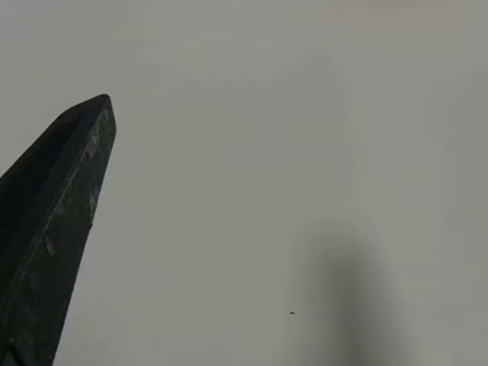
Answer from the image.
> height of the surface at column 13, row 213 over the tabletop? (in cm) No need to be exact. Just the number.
10
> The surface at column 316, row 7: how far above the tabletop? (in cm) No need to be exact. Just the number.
0
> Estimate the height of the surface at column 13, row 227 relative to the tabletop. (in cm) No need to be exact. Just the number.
10
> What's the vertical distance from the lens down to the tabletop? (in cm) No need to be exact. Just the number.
17
